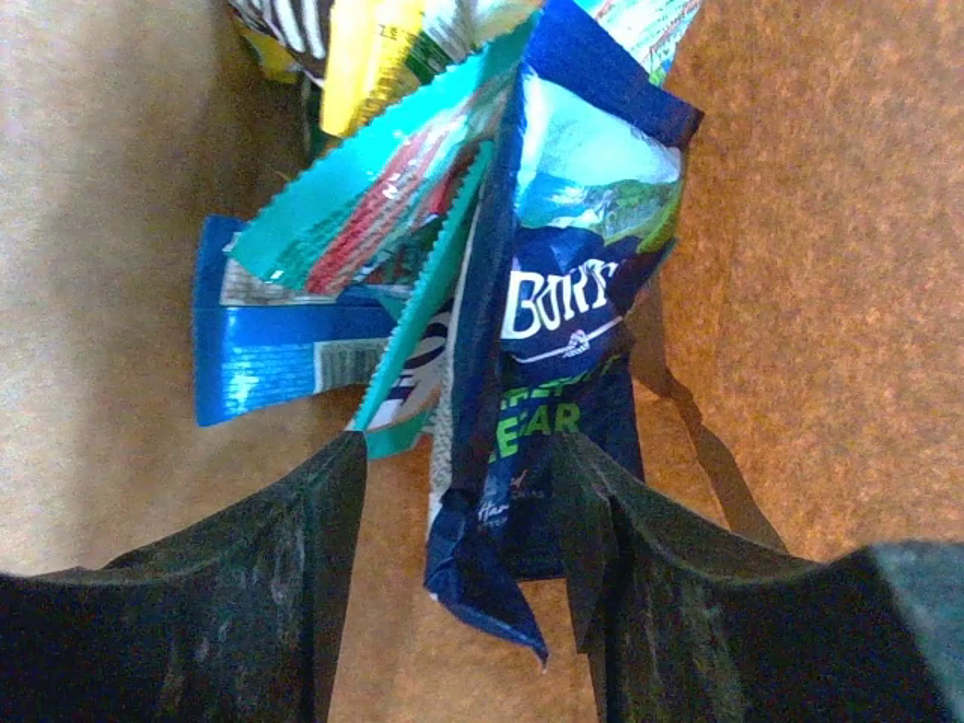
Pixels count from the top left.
Sweeping the teal-green saw-edged packet at 362,211 away from the glossy dark blue foil packet at 561,332 means moving it which way in the image, right or left?
left
If you cut the photo vertically between the glossy dark blue foil packet at 561,332 and the teal-green saw-edged packet at 362,211, would the teal-green saw-edged packet at 362,211 be on the right-hand piece?
no
